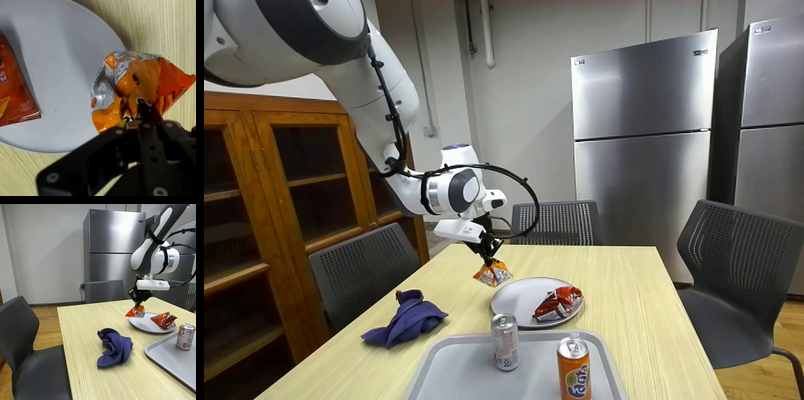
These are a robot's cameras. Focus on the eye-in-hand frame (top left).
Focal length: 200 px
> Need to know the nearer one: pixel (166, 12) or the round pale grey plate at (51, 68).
pixel (166, 12)
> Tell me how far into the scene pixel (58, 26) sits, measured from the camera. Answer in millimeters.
250 mm
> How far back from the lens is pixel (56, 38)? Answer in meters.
0.259 m
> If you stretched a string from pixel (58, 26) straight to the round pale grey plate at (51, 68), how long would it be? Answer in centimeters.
6.0 cm
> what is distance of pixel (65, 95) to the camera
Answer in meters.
0.310 m
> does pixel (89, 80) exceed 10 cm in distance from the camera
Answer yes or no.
yes
